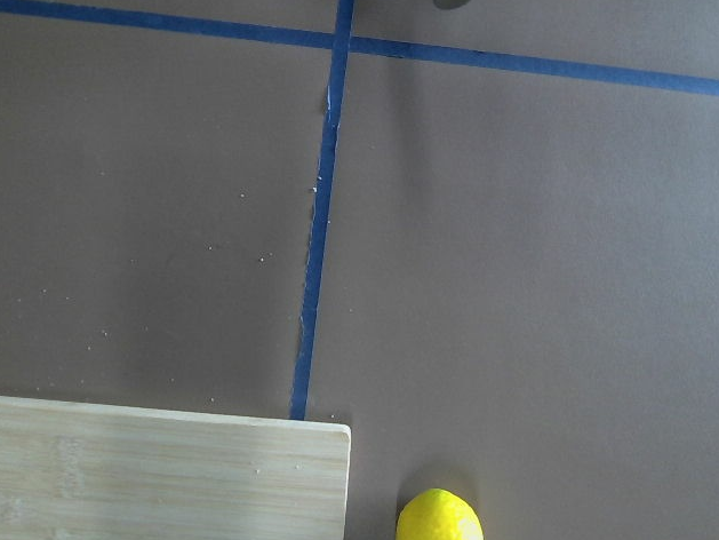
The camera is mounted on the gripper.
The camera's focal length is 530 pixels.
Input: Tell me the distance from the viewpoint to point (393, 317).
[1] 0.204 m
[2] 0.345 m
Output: 2
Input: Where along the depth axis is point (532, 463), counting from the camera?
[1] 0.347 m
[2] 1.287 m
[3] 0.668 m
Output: 1
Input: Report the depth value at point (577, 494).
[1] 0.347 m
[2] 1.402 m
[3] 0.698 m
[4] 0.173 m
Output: 1
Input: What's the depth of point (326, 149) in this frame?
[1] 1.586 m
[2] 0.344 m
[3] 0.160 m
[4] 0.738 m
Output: 2
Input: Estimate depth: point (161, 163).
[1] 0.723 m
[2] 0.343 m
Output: 2
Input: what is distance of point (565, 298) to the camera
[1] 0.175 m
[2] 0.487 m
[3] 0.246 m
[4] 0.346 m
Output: 4
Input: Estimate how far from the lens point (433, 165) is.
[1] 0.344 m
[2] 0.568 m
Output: 1
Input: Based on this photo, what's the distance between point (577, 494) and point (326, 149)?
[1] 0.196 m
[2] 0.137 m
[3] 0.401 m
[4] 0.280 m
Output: 4
